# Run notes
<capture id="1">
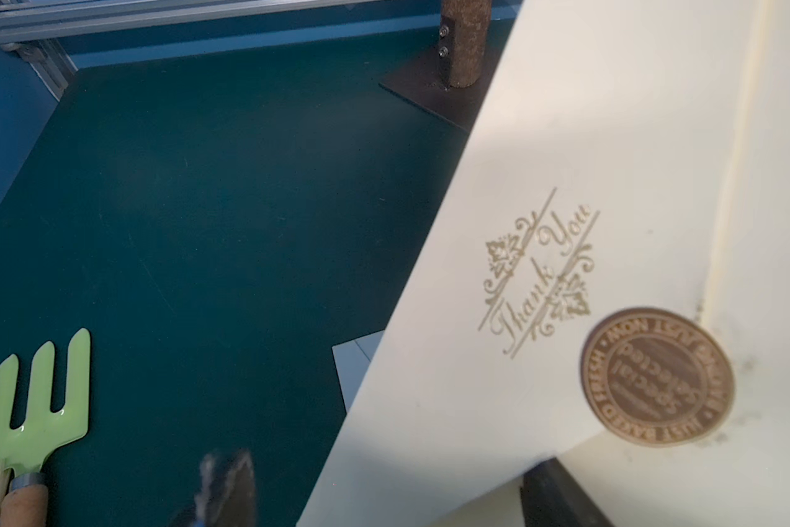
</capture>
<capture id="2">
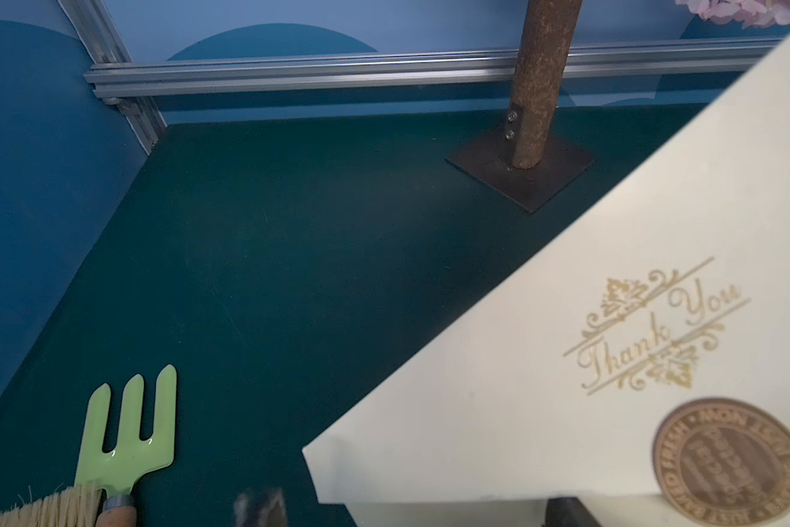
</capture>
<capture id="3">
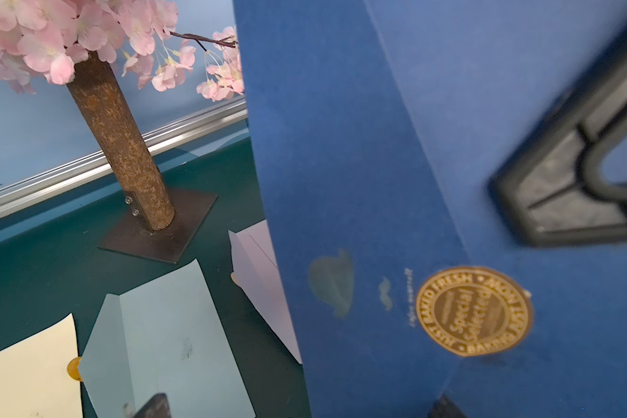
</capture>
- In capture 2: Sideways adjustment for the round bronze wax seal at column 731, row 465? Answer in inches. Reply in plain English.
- Roughly 2.3 inches to the right for the round bronze wax seal at column 731, row 465.
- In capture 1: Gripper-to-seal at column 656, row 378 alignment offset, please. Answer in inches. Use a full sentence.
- The offset is 1.8 inches to the right and 1.3 inches up.
